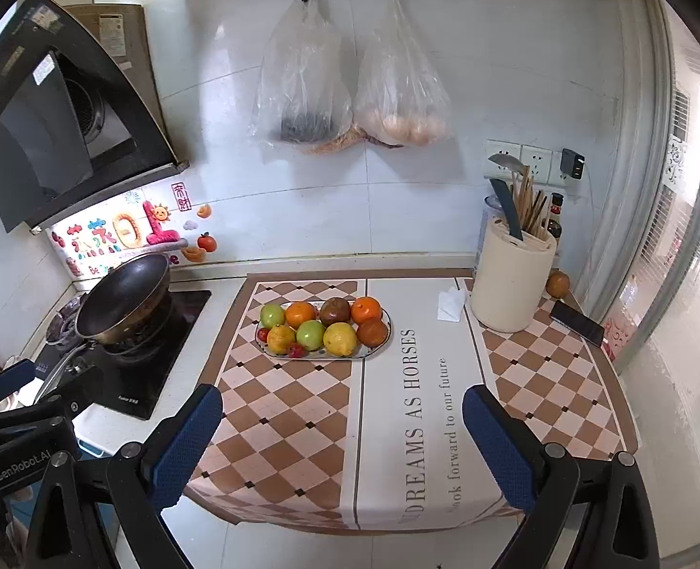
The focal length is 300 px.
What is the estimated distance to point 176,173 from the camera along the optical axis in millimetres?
537

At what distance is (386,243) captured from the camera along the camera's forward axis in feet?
2.424

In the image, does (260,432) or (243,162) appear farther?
(243,162)

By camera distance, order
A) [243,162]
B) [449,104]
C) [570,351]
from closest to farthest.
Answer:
[449,104], [570,351], [243,162]

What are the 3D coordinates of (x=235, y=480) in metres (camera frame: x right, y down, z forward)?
(-0.184, 0.313, 0.372)

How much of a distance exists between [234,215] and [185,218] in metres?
0.154

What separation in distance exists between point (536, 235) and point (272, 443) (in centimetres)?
62.2

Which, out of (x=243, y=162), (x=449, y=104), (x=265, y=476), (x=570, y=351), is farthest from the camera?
(x=243, y=162)

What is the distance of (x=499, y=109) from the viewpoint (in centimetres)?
49.4

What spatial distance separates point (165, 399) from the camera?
49.6 centimetres

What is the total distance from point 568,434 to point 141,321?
34.68 inches

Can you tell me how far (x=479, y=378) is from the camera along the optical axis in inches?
19.51

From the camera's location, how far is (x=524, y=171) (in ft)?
1.485

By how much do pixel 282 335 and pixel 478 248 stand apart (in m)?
0.493

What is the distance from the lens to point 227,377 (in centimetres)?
54.1

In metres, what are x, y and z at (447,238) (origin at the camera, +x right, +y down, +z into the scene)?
(0.247, -0.118, 0.715)

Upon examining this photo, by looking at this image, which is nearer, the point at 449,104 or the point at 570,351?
the point at 449,104

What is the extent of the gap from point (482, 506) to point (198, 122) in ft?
3.063

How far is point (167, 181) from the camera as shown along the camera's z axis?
0.629 meters

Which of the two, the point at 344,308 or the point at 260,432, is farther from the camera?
the point at 344,308

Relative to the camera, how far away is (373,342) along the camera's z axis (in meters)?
0.538

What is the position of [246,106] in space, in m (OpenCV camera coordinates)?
(-0.216, -0.385, 0.524)

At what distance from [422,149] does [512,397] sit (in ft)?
1.732
